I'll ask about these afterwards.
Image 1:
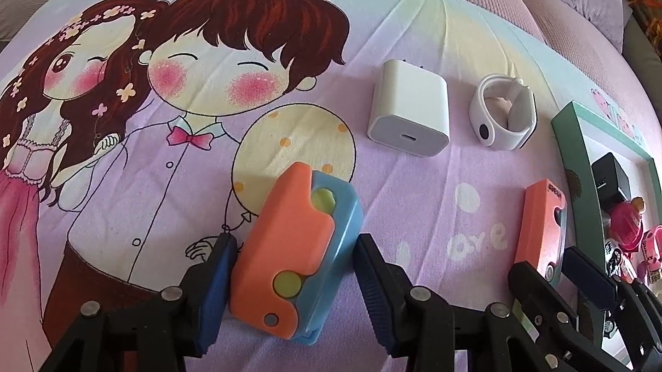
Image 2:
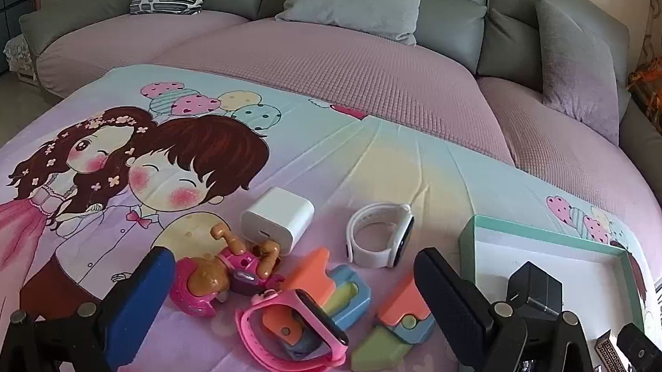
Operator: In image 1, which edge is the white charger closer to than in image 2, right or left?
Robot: right
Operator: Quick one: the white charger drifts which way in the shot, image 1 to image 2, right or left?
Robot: left
